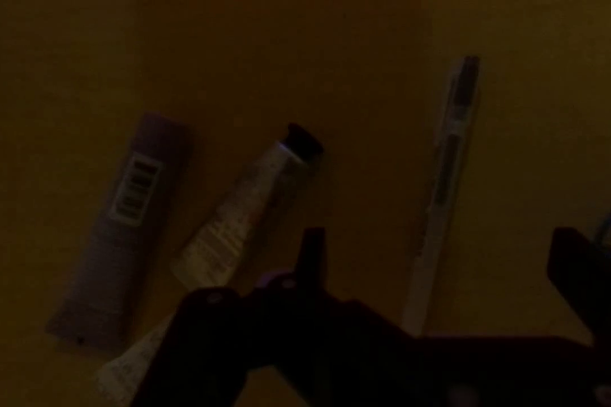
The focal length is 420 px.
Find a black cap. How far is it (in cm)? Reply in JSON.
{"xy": [298, 142], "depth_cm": 16.6}
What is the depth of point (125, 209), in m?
0.154
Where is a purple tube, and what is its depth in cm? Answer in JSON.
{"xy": [90, 320], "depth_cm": 16.1}
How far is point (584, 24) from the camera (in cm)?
19.1
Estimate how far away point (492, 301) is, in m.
0.184
